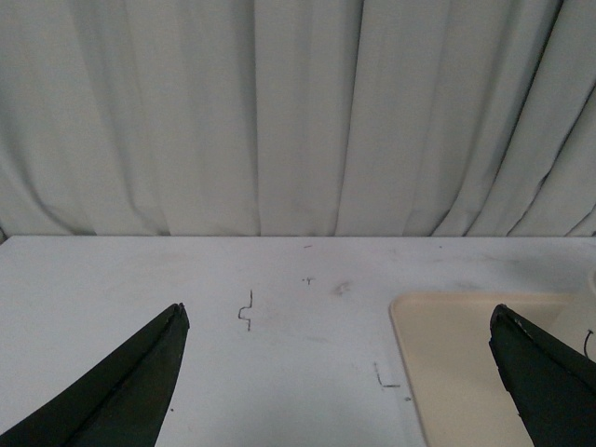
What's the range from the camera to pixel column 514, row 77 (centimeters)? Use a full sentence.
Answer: The camera sees pixel column 514, row 77 at a depth of 43.9 centimeters.
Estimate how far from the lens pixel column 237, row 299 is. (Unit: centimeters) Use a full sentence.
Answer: The range from the camera to pixel column 237, row 299 is 47.0 centimeters.
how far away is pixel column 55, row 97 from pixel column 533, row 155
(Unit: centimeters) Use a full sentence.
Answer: The vector from pixel column 533, row 155 to pixel column 55, row 97 has a length of 60.8 centimeters.
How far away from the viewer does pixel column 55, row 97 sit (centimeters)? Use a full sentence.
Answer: In camera coordinates, pixel column 55, row 97 has a depth of 43.3 centimeters.
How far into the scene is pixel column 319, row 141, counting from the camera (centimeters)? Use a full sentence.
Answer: From the lens, pixel column 319, row 141 is about 47.6 centimeters away.
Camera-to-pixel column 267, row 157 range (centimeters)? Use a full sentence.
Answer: The distance between the camera and pixel column 267, row 157 comes out to 48.6 centimeters.
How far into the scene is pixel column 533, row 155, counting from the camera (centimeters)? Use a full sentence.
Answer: The range from the camera to pixel column 533, row 155 is 49.6 centimeters.
